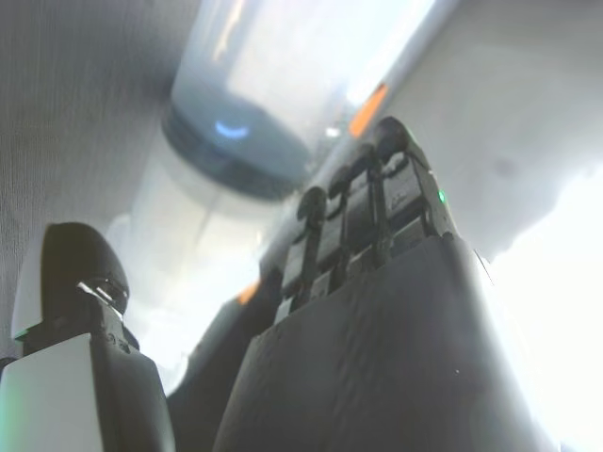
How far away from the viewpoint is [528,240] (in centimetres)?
42.6

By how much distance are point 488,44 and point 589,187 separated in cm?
21.6

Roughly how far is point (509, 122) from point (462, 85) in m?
0.074

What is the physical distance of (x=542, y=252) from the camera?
428 mm

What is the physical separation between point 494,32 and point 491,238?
10.19 inches

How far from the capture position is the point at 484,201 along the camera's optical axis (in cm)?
41.6

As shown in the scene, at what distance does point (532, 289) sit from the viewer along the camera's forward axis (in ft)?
1.496

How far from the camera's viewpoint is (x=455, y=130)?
0.387m

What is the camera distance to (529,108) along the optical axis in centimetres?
35.9

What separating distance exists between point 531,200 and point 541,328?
0.220 meters

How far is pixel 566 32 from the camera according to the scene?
1.067 ft

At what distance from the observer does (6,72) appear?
93 millimetres

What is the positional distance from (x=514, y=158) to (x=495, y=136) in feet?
0.128

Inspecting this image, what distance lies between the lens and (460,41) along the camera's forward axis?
1.150 ft

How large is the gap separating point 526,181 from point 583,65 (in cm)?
13.7

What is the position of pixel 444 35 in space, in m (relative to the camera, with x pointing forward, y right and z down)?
(0.351, 0.144, -0.231)

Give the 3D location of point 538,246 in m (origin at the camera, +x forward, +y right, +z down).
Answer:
(0.426, 0.307, 0.016)

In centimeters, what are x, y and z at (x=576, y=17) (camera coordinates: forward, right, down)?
(31.9, 27.7, -23.5)
